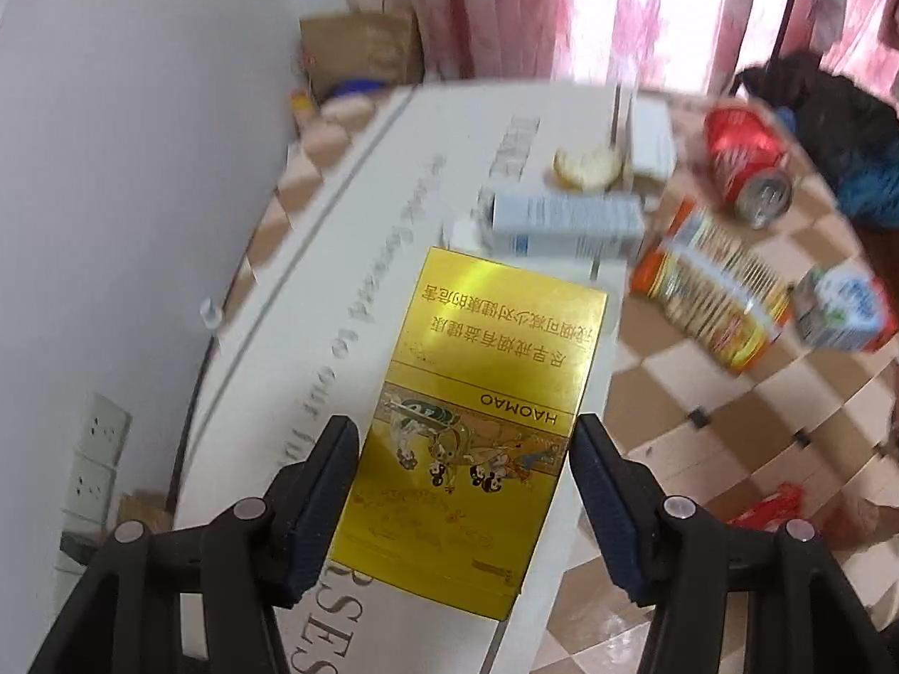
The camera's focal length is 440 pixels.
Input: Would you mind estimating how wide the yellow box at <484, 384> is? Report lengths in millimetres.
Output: Approx. 51mm
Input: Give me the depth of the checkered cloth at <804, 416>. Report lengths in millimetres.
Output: Approx. 224mm
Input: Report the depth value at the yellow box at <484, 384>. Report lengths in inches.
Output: Approx. 4.4in
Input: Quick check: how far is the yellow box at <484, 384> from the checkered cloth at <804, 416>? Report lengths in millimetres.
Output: Approx. 261mm
